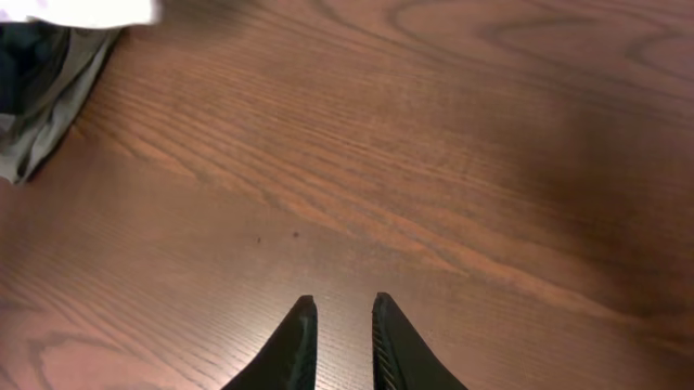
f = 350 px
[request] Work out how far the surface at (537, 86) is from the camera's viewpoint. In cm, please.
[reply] 34.2 cm
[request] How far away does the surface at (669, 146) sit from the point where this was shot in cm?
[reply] 31.0 cm
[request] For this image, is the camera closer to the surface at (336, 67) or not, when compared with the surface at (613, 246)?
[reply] no
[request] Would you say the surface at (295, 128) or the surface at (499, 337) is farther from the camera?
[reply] the surface at (295, 128)
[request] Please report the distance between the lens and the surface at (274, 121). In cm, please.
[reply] 37.6 cm
